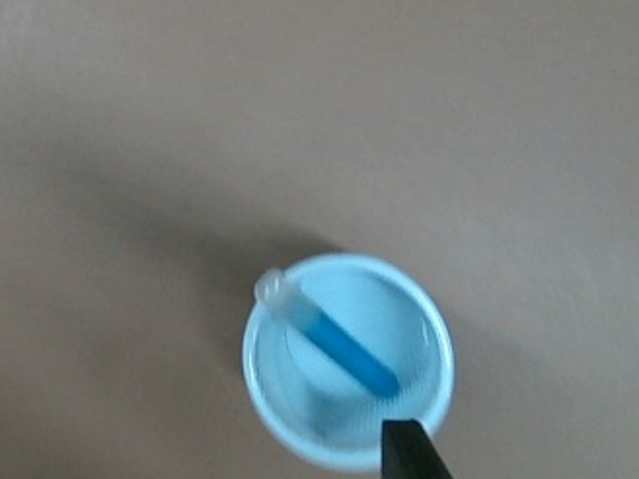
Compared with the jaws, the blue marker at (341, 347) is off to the right.
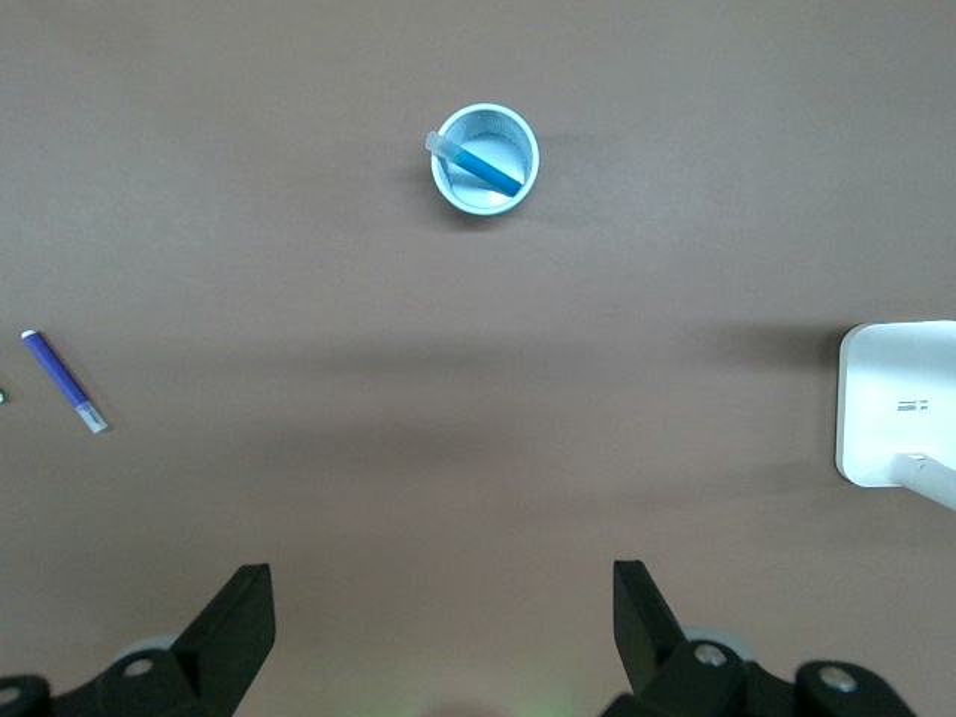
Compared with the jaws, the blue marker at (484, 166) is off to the right.
